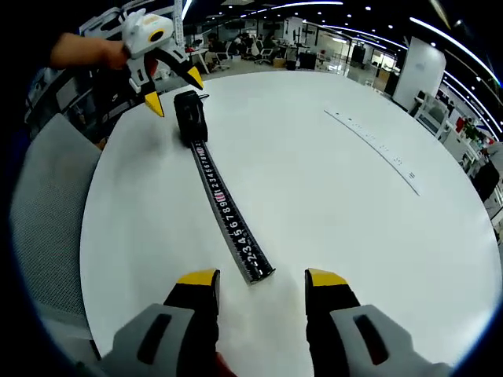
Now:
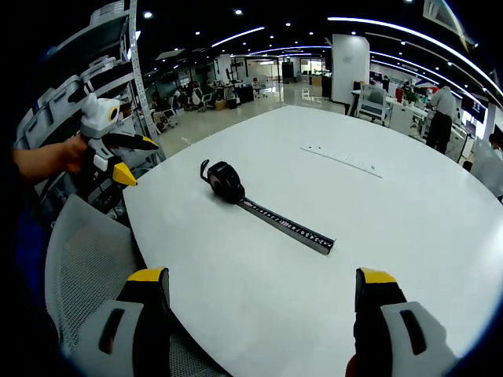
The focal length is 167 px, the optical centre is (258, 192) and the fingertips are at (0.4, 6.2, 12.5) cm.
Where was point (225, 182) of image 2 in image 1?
[188, 114]
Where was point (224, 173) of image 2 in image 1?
[187, 102]
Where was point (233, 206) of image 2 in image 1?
[186, 148]
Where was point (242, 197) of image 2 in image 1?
[201, 142]
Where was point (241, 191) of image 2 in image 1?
[202, 131]
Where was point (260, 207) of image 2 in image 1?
[210, 161]
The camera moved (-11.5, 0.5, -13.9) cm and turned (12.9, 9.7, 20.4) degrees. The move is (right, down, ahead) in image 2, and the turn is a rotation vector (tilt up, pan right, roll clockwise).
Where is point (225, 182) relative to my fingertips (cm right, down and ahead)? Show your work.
In image 1: (188, 114)
Lens distortion: too large to triangulate
Depth ≈ 36.1 cm
Right of the camera = (x - centre x) × depth / focal length = (225 - 258) × 36.1 / 167 = -7.1 cm
Down from the camera = (y - centre y) × depth / focal length = (182 - 192) × 36.1 / 167 = -2.2 cm
From the fingertips = (right, down, depth) - fingertips = (-7.1, -2.2, 36.1) - (0.4, 6.2, 12.5) = (-7.5, -8.4, 23.6) cm
Between the fingers? no
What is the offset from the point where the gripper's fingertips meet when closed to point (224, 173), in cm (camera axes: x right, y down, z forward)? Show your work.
In image 1: (187, 102)
Lens distortion: too large to triangulate
Depth ≈ 35.8 cm
Right of the camera ≈ -7.4 cm
Down from the camera ≈ -4.3 cm
From the fingertips = (right, down, depth) - fingertips = (-7.4, -4.3, 35.8) - (0.4, 6.2, 12.5) = (-7.8, -10.5, 23.3) cm
Between the fingers? no
